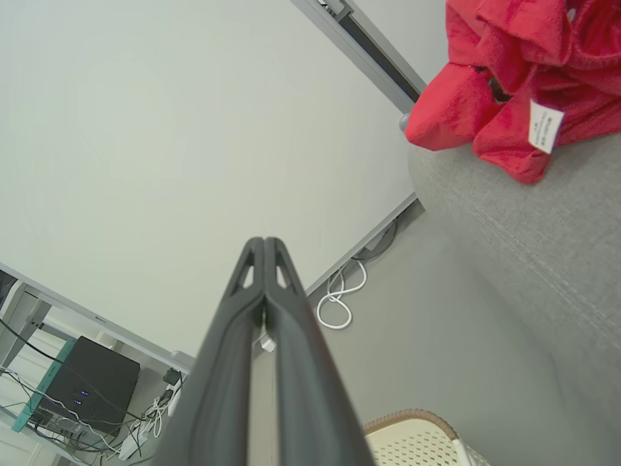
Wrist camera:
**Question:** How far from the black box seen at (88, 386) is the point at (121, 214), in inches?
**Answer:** 64.8 inches

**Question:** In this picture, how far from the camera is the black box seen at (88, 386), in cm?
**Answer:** 173.4 centimeters

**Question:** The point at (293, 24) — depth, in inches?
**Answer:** 23.8 inches

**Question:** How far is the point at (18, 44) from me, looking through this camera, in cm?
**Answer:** 53.7 centimeters

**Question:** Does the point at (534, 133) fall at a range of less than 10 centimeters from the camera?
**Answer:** no

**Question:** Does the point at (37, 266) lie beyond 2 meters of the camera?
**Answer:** no

